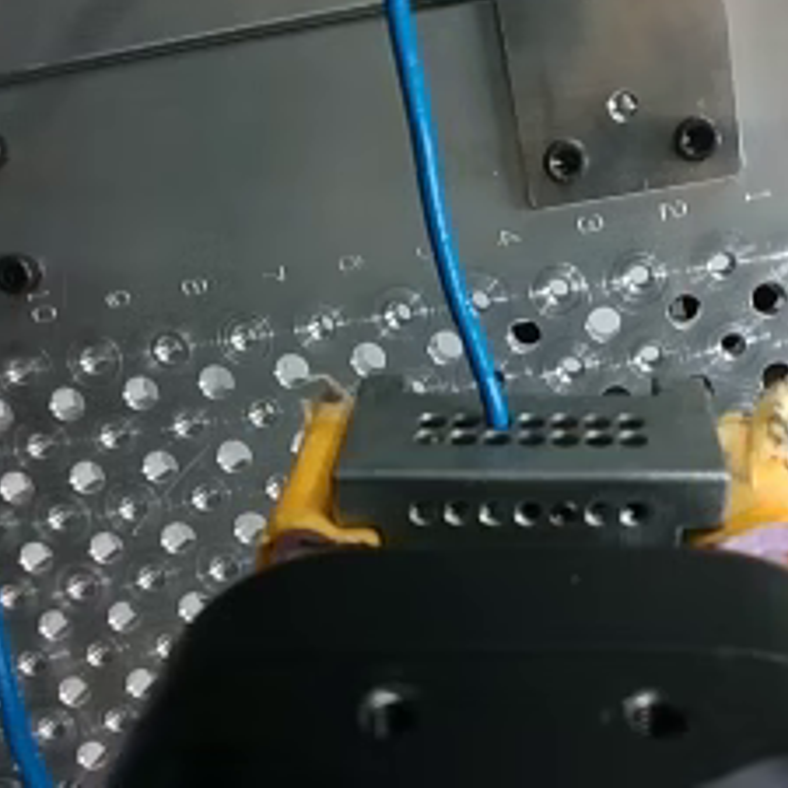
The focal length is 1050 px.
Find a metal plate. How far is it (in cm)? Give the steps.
Position in the image: (611, 68)
Edges: (509, 78), (725, 57)
Apparent span = √((725 - 509)² + (78 - 57)²) = 217 px
True span ≈ 5.0 cm
Distance from the camera = focal length · true span / apparent span = 1050 · 5.0 / 217 = 24.2 cm
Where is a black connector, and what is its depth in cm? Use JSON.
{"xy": [516, 443], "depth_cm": 11.8}
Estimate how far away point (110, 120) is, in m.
0.256
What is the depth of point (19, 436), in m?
0.277
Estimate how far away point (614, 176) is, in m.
0.245
